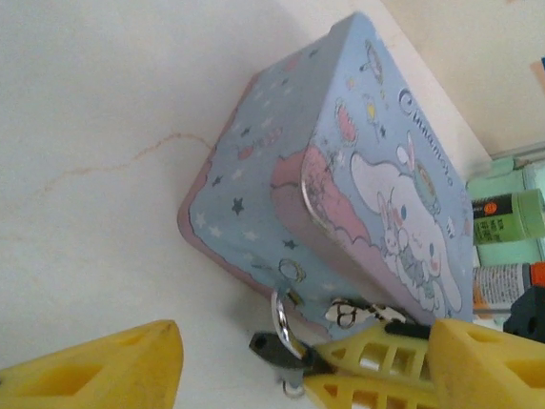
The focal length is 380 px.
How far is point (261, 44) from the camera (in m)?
0.24
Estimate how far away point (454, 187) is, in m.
0.26
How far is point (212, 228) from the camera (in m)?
0.16
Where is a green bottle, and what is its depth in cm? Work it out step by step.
Location: (514, 216)
Opposite edges: (507, 194), (513, 240)
Apparent size = √((513 − 507)² + (240 − 194)²) = 46 px
True size ≈ 4.7 cm
Depth = focal length × true size ÷ apparent size = 380 × 4.7 ÷ 46 = 38.8 cm
